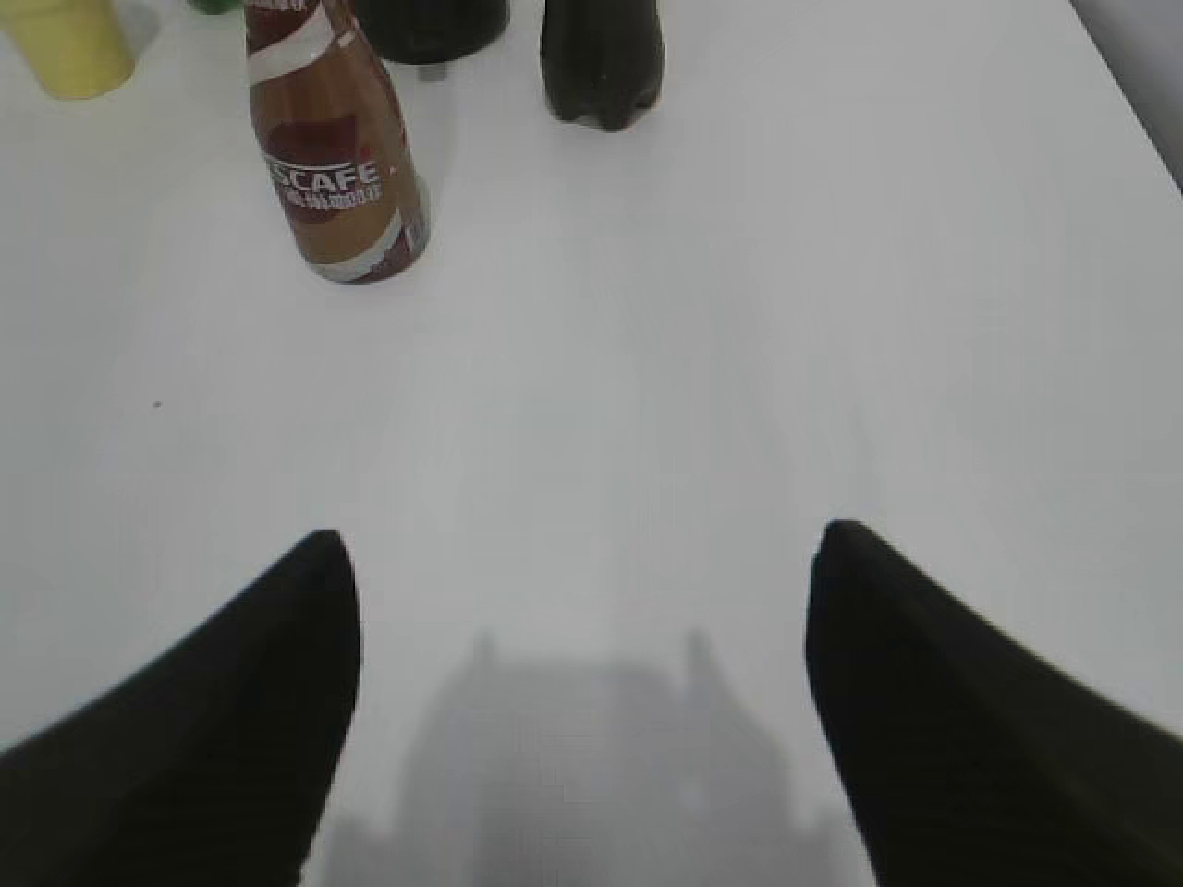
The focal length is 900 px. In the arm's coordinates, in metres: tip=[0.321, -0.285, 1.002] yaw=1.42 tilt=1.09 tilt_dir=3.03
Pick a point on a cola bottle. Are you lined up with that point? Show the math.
Cola bottle: pixel (601, 45)
Spot straight below the gripper: (626, 854)
Error right in the image ≈ 0.006 m (as if seen from straight overhead; perspective puts the point's pixel left of the landing spot)
Error up in the image ≈ 0.303 m
Image right, in the arm's axes = (cos(yaw), sin(yaw)) = (cos(1.42), sin(1.42)) = (0.150, 0.989)
Image up, in the arm's axes = (-sin(yaw), cos(yaw)) = (-0.989, 0.150)
Move = error right × image right + error up × image up = 0.006 × (0.150, 0.989) + 0.303 × (-0.989, 0.150) = (-0.299, 0.051) m
Goal = tip + move = (0.321, -0.285) + (-0.299, 0.051) = (0.022, -0.234) m
Length of the move = √((-0.299)² + 0.051²) = 0.303 m
Lined up (within 0.02 m)? 0.303 ≥ 0.02, so no
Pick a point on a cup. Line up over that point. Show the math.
Cup: pixel (71, 45)
Spot straight below the gripper: (626, 854)
Error right in the image ≈ -0.246 m
Error up in the image ≈ 0.354 m
Image right, in the arm's axes = (cos(yaw), sin(yaw)) = (cos(1.42), sin(1.42)) = (0.150, 0.989)
Image up, in the arm's axes = (-sin(yaw), cos(yaw)) = (-0.989, 0.150)
Move = error right × image right + error up × image up = -0.246 × (0.150, 0.989) + 0.354 × (-0.989, 0.150) = (-0.387, -0.190) m
Goal = tip + move = (0.321, -0.285) + (-0.387, -0.190) = (-0.066, -0.475) m
Length of the move = √((-0.387)² + (-0.190)²) = 0.431 m
Already lined up (within 0.02 m)? 0.431 ≥ 0.02, so no
